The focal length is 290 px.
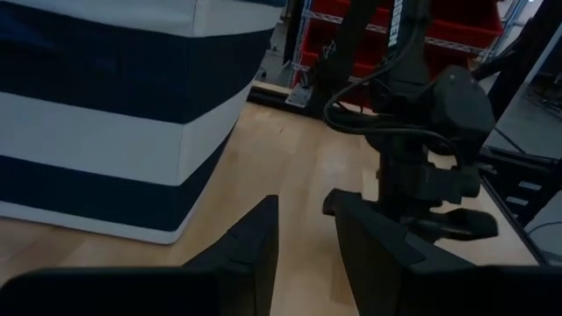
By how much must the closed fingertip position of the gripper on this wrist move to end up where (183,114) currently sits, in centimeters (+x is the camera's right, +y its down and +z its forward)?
(-8.5, -5.4, 10.3)

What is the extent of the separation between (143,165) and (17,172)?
124 millimetres

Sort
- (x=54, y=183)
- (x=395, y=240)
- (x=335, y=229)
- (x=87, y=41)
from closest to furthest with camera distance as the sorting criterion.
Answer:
1. (x=395, y=240)
2. (x=87, y=41)
3. (x=54, y=183)
4. (x=335, y=229)

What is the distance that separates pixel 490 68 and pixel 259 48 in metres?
0.510

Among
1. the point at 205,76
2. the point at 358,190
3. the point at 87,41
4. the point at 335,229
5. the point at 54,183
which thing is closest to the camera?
the point at 87,41

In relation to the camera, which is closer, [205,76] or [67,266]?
[205,76]

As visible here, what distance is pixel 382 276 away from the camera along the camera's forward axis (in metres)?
0.069

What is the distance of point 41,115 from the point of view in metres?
0.214

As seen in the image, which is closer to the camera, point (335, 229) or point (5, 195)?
point (5, 195)

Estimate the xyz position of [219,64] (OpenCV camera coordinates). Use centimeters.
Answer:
(-5.0, -7.6, 22.3)

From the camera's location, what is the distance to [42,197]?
270mm

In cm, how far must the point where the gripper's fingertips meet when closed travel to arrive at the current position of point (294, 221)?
27.3

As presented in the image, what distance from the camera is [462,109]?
0.883 ft

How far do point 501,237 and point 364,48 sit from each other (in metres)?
1.844

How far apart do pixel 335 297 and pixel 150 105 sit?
0.815 feet

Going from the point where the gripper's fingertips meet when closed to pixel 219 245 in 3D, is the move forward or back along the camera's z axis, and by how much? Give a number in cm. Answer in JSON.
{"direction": "back", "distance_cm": 4.1}

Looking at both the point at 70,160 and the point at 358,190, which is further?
the point at 358,190

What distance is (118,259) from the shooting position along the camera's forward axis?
0.281 meters

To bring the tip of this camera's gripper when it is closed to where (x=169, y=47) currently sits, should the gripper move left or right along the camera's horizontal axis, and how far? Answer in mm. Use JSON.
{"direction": "left", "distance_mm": 83}

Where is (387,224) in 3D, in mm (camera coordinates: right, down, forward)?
(30, 18, 81)

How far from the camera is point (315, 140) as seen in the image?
59.2cm

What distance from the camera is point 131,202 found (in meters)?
0.264

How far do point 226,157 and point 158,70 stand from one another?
295mm

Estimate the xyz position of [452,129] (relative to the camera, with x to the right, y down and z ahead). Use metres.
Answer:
(0.158, -0.029, 0.264)

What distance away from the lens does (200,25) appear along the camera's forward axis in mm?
178

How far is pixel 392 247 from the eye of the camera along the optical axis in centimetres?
6.7

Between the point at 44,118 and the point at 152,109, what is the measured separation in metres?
0.089
